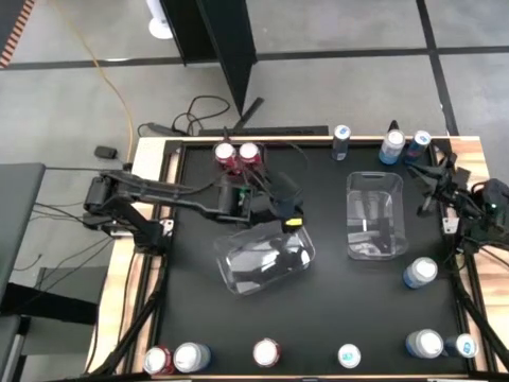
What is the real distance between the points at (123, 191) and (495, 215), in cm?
79.8
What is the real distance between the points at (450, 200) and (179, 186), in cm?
61.4
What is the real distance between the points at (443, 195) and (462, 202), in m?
0.046
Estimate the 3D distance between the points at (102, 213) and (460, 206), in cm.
79.2
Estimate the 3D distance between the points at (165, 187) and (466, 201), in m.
0.671
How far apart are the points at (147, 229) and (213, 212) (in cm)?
31.4
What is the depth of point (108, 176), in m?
0.701
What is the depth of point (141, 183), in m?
0.655
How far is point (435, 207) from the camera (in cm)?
77.3
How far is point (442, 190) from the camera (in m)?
0.799
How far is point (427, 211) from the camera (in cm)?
77.2
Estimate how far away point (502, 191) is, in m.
0.736
